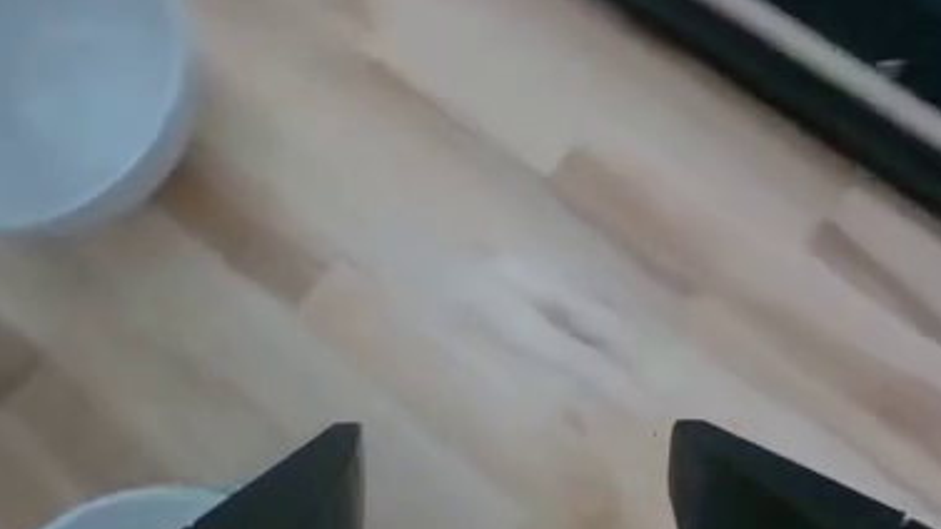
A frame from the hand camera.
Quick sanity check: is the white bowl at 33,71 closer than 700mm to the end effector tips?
Yep

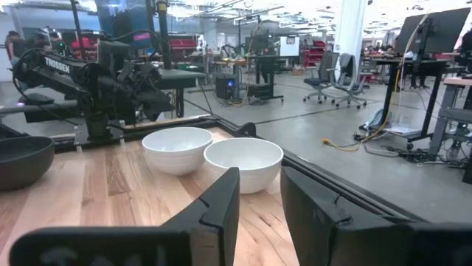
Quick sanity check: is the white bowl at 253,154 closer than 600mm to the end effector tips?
Yep

